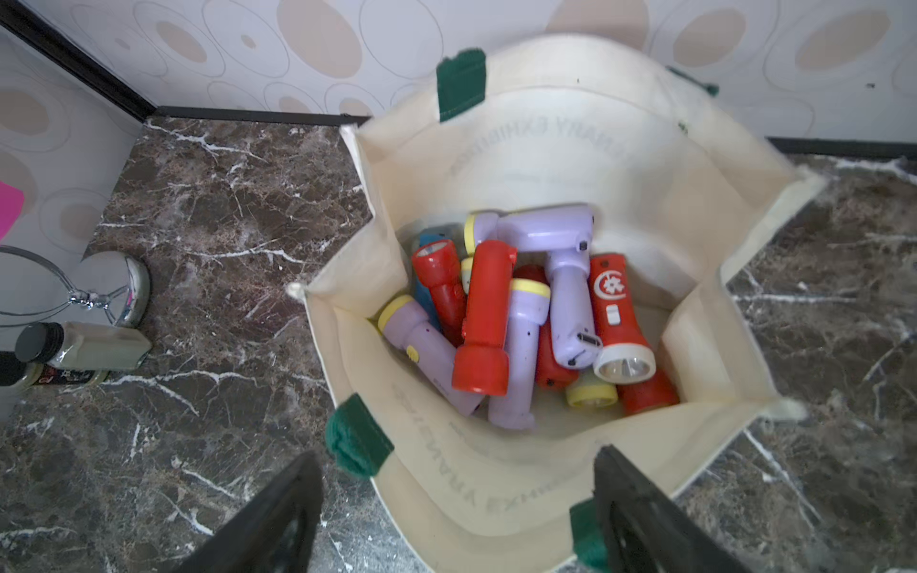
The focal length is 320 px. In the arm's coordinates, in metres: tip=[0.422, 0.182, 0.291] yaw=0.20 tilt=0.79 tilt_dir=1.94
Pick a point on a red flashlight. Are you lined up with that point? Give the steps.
Red flashlight: pixel (482, 361)
Where the gripper would land if lowered vertically: (493, 420)
Offset right in the image ≈ -0.006 m
Offset up in the image ≈ 0.042 m
Image right, in the arm's axes = (cos(yaw), sin(yaw)) = (cos(0.20), sin(0.20)) = (0.980, 0.199)
Image up, in the arm's axes = (-sin(yaw), cos(yaw)) = (-0.199, 0.980)
Move = offset right × image right + offset up × image up = -0.006 × (0.980, 0.199) + 0.042 × (-0.199, 0.980) = (-0.014, 0.040) m
Goal = tip + move = (0.422, 0.182) + (-0.014, 0.040) = (0.408, 0.222) m
Distance to move = √((-0.014)² + 0.040²) = 0.042 m
Lined up (within 0.02 m)? 0.042 ≥ 0.02, so no
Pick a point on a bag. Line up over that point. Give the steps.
Bag: pixel (584, 126)
Where the gripper would land if lowered vertically: (493, 420)
Offset right in the image ≈ 0.078 m
Offset up in the image ≈ 0.203 m
Image right, in the arm's axes = (cos(yaw), sin(yaw)) = (cos(0.20), sin(0.20)) = (0.980, 0.199)
Image up, in the arm's axes = (-sin(yaw), cos(yaw)) = (-0.199, 0.980)
Move = offset right × image right + offset up × image up = 0.078 × (0.980, 0.199) + 0.203 × (-0.199, 0.980) = (0.036, 0.214) m
Goal = tip + move = (0.422, 0.182) + (0.036, 0.214) = (0.458, 0.396) m
Distance to move = √(0.036² + 0.214²) = 0.217 m
Already lined up (within 0.02 m)? 0.217 ≥ 0.02, so no
